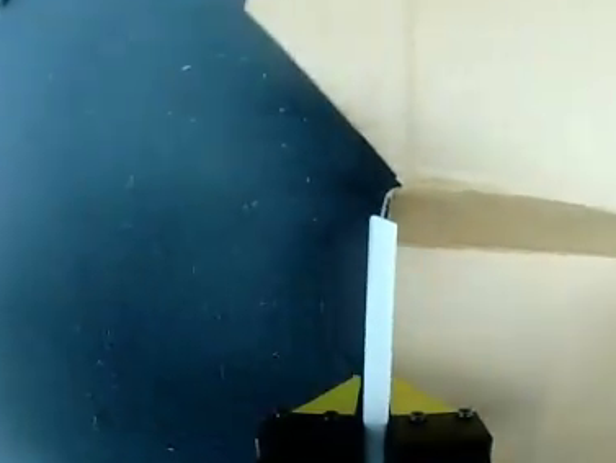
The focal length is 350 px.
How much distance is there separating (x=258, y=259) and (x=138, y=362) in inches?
2.48

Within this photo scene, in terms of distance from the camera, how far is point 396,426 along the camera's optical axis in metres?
0.068

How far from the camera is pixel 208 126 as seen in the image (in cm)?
12.3

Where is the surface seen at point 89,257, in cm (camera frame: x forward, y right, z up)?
(12.2, -9.2, -0.8)

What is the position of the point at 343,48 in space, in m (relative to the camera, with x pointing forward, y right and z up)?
(0.120, 0.011, 0.071)

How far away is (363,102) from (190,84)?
0.071 m

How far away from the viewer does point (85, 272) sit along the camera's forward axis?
0.122 meters

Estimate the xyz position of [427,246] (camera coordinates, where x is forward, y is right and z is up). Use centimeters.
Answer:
(10.7, 3.9, -0.5)

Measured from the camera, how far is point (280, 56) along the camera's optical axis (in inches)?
4.90

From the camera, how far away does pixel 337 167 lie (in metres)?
0.113

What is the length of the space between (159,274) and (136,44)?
0.114m

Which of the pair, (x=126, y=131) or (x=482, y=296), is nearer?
(x=482, y=296)

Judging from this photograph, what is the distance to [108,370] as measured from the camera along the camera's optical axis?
4.48 inches

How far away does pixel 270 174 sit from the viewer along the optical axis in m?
0.116

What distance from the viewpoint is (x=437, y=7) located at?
120 mm

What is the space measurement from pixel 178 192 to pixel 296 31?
0.254 ft

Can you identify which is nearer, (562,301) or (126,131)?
(562,301)

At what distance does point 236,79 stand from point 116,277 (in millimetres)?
88

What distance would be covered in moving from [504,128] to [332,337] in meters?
0.097

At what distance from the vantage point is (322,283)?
0.108 meters

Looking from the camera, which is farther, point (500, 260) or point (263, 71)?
point (263, 71)
